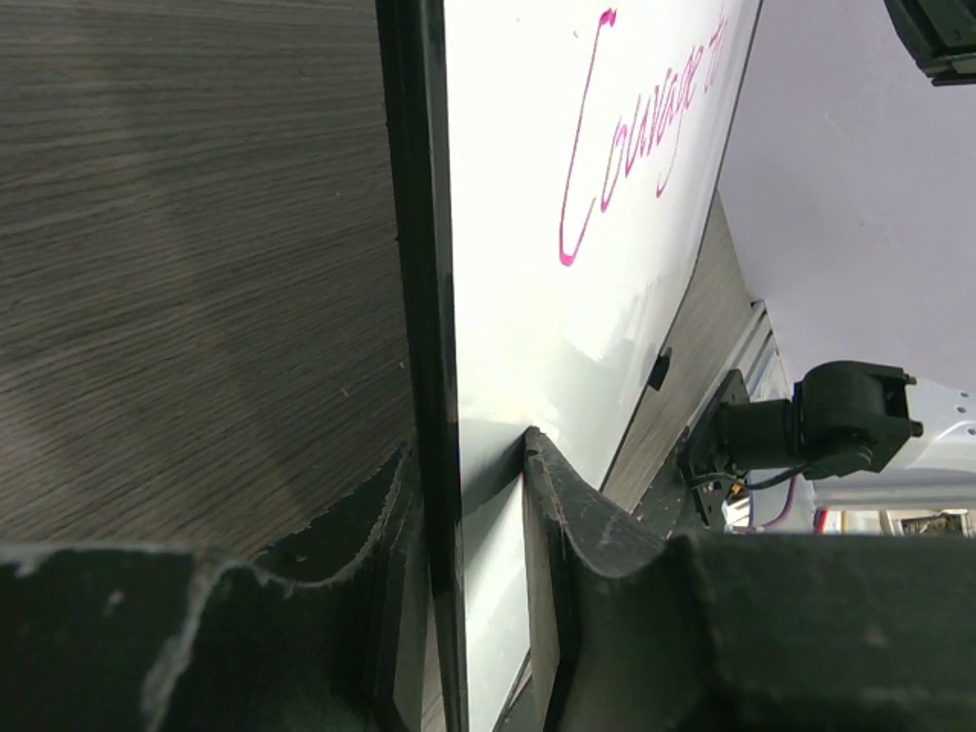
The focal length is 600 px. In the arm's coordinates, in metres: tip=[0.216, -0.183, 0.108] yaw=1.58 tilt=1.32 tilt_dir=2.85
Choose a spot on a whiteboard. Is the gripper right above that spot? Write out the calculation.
Whiteboard: pixel (590, 107)
Spot straight below the gripper: (268, 476)
Offset right in the image ≈ -0.016 m, after correcting for the viewing angle (in raw pixels, the point is right of the landing spot)
Offset up in the image ≈ 0.064 m
Image right, in the arm's axes = (cos(yaw), sin(yaw)) = (cos(1.58), sin(1.58)) = (-0.009, 1.000)
Image up, in the arm's axes = (-sin(yaw), cos(yaw)) = (-1.000, -0.009)
Move = offset right × image right + offset up × image up = -0.016 × (-0.009, 1.000) + 0.064 × (-1.000, -0.009) = (-0.064, -0.017) m
Target = tip + move = (0.216, -0.183) + (-0.064, -0.017) = (0.152, -0.200) m
Length of the move = √((-0.064)² + (-0.017)²) = 0.066 m
Lined up (within 0.02 m)? 0.066 ≥ 0.02, so no
